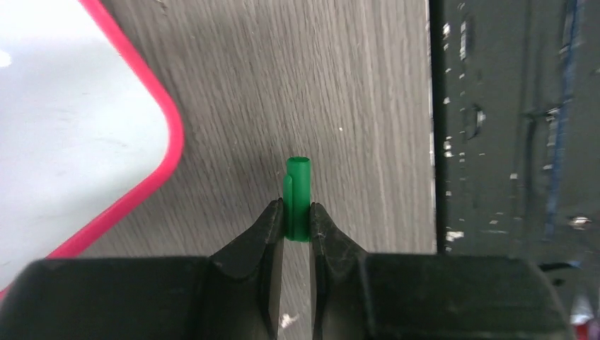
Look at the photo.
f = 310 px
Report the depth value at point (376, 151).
16.0cm
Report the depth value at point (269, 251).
8.6cm
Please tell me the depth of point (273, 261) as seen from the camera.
8.8cm
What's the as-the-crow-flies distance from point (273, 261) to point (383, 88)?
10.1cm
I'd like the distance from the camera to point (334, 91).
14.7cm
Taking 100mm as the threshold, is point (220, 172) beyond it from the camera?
yep
